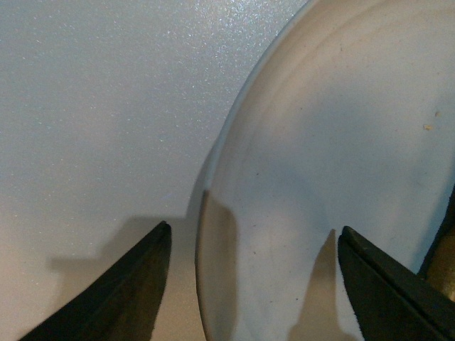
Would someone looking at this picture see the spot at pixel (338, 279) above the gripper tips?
Nope.
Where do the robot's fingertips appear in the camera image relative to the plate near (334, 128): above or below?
Below.
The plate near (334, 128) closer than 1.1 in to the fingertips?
Nope.
